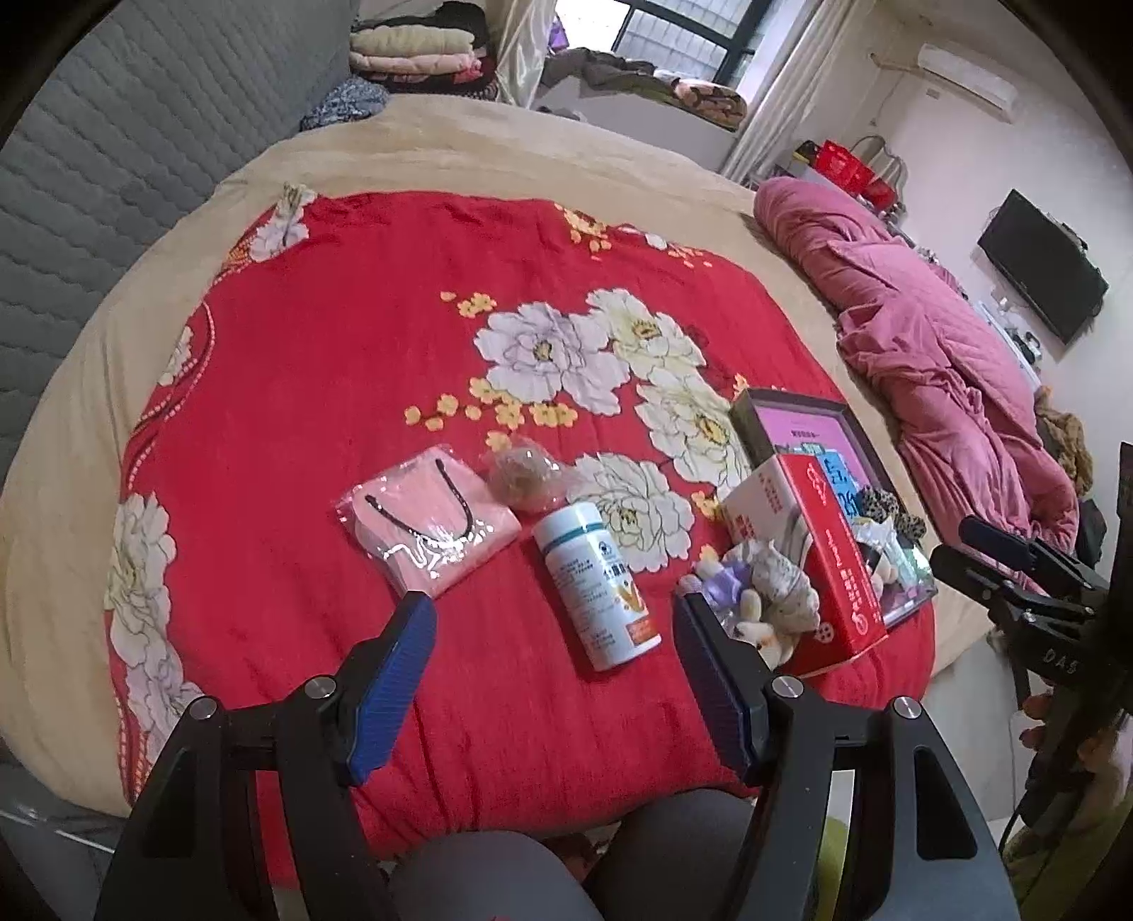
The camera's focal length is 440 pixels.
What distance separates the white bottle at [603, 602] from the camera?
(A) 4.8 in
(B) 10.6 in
B
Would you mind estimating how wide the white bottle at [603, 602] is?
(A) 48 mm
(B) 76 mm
A
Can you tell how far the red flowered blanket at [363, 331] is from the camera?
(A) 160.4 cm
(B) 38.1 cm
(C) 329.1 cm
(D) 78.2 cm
B
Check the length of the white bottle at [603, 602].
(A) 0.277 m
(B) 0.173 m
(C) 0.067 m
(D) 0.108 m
D
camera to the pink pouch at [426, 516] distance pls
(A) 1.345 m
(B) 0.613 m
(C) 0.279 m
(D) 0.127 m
C
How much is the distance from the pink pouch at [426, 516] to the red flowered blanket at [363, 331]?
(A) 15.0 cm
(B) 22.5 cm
B
